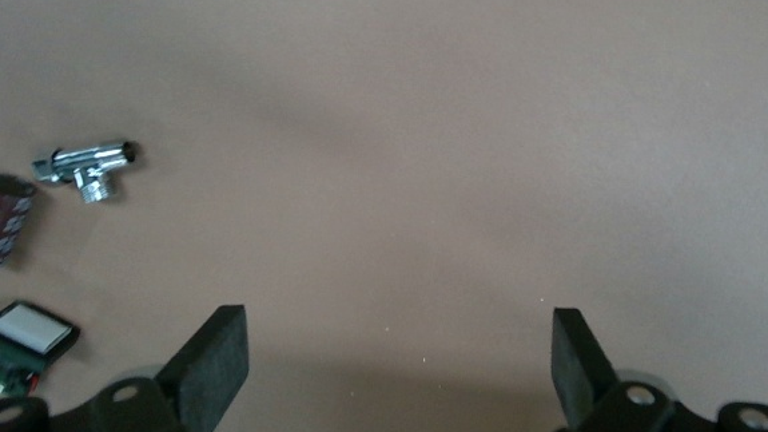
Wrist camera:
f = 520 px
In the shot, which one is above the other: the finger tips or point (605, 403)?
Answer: the finger tips
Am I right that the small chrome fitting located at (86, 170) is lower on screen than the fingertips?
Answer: no
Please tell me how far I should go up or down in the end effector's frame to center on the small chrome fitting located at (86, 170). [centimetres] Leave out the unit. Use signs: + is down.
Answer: -3
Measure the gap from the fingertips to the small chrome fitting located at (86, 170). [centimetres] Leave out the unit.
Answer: 28
